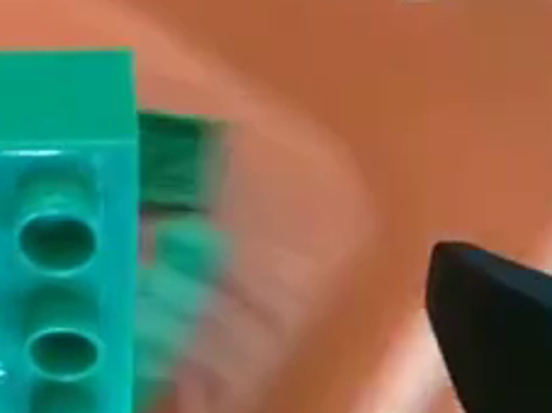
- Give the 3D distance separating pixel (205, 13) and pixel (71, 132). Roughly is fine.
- 20 centimeters
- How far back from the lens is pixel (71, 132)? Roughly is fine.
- 8 centimeters
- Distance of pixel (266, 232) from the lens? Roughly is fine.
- 27 centimeters
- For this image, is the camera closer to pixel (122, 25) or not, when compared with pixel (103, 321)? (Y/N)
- N
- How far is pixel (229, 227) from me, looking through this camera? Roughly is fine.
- 27 centimeters
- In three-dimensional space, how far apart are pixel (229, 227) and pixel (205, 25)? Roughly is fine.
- 7 centimeters
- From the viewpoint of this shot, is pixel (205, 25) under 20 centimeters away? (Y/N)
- N
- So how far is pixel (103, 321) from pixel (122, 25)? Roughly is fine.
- 21 centimeters
